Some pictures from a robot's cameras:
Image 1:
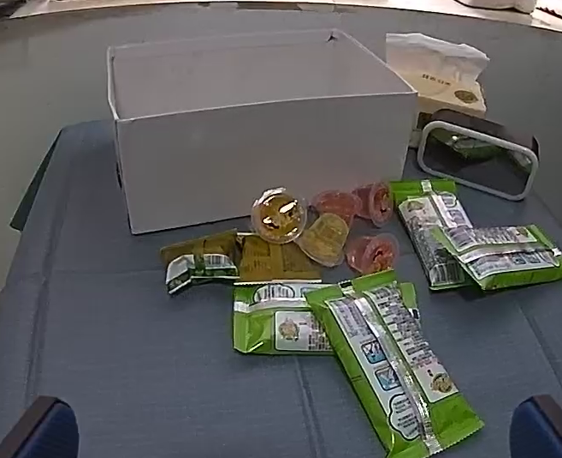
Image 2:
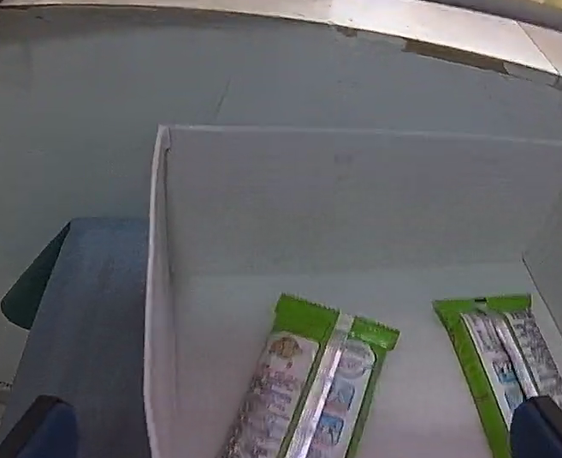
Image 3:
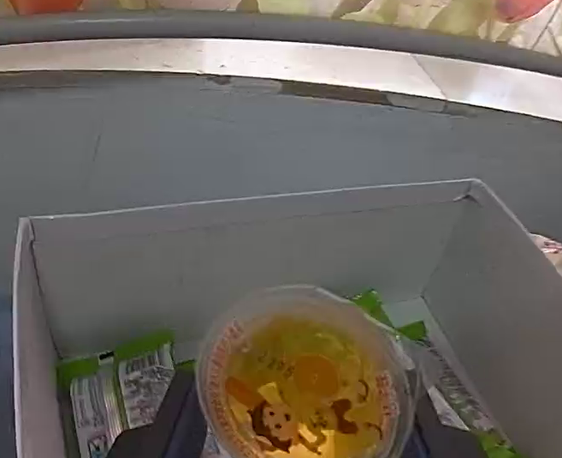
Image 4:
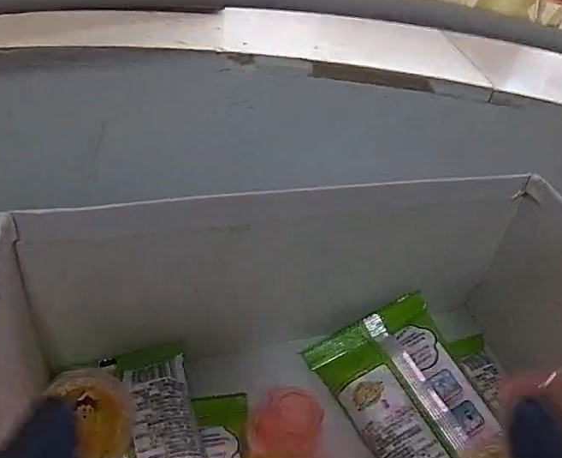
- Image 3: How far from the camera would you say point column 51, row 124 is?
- 37.3 centimetres
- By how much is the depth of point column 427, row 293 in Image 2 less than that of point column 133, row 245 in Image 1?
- 11.9 centimetres
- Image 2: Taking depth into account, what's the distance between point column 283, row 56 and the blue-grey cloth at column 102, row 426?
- 29.8 centimetres
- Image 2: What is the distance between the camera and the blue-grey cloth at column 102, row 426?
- 27.1 centimetres
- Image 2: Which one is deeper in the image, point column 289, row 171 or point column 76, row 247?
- point column 76, row 247
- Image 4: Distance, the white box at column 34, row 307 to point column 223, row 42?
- 20.5 centimetres
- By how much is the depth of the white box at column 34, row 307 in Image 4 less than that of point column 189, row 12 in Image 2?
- 15.1 centimetres
